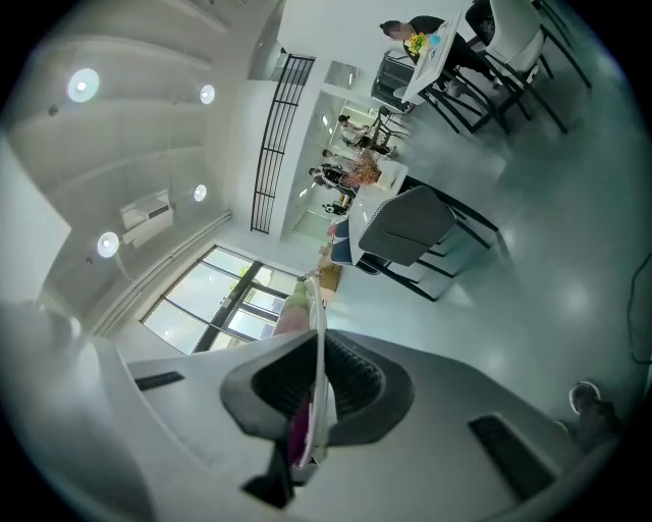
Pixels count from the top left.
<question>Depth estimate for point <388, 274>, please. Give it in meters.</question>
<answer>About 0.915 m from the camera.</answer>
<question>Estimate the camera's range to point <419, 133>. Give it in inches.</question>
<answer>The camera is 78.8 in from point <419, 133>.</answer>
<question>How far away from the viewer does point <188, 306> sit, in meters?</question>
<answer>Maybe 3.023 m.</answer>
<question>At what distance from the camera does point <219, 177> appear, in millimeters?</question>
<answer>It's about 4596 mm away.</answer>
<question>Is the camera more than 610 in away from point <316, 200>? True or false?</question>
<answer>False</answer>
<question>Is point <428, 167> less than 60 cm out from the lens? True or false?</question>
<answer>False</answer>
